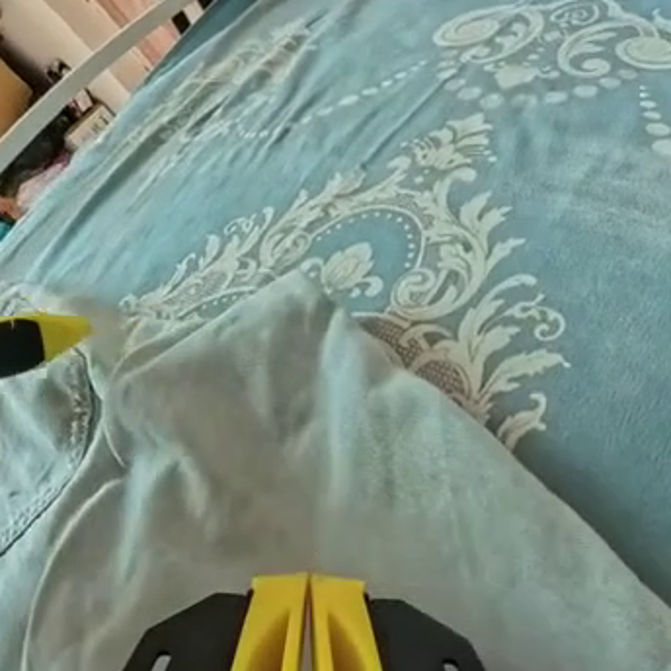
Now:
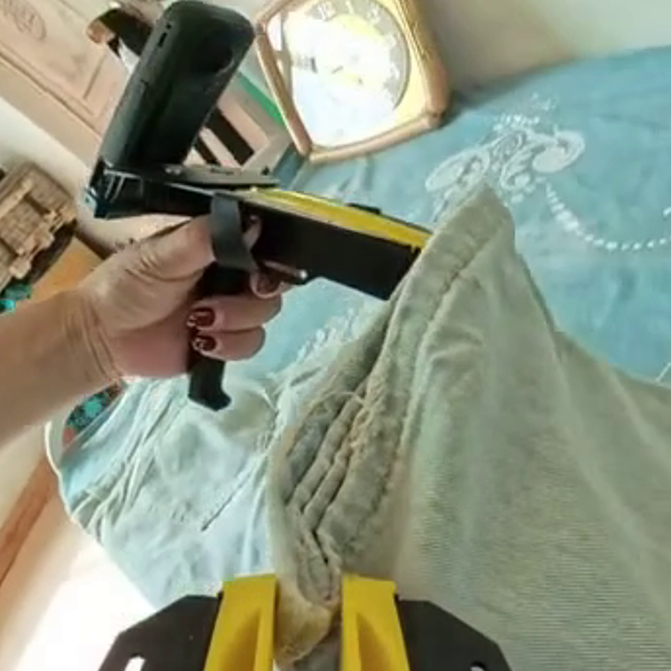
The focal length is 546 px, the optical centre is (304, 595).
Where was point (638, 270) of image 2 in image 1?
out of view
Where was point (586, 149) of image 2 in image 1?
out of view
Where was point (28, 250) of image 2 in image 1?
out of view
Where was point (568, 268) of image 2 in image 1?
out of view
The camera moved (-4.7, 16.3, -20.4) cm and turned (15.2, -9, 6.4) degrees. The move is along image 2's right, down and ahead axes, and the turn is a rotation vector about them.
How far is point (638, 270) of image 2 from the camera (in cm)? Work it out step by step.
Same point in image 1: out of view, so can't triangulate
Depth by eye ≈ 35.7 cm
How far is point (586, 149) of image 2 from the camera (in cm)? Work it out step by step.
Same point in image 1: out of view, so can't triangulate
Depth by eye ≈ 45.5 cm
